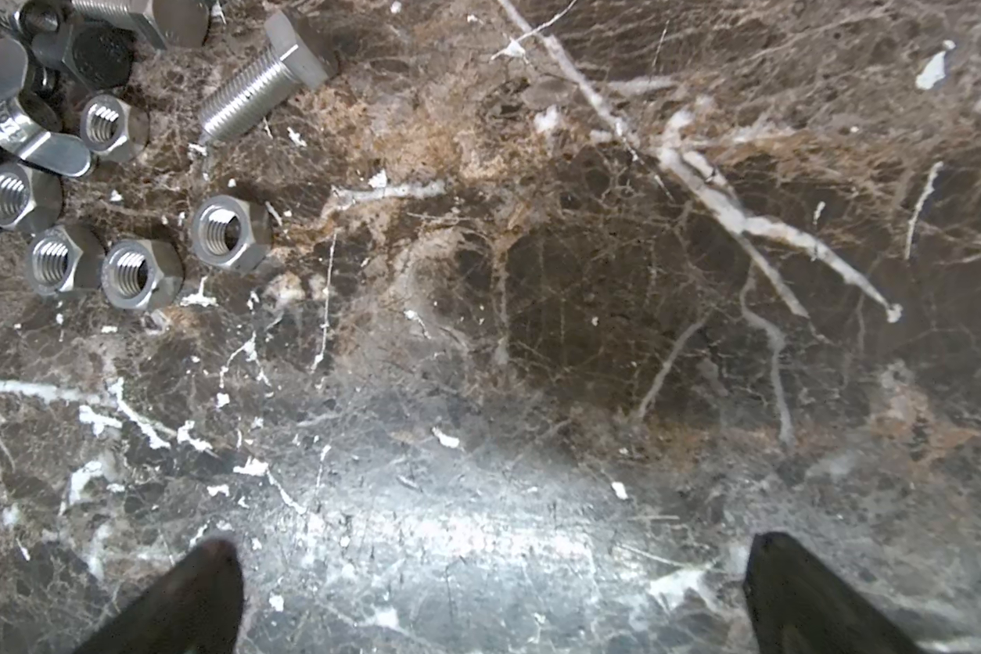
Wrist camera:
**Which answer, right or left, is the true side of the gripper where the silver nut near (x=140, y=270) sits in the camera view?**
Left.

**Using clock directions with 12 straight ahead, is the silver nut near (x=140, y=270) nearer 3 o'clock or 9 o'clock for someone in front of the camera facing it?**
3 o'clock.

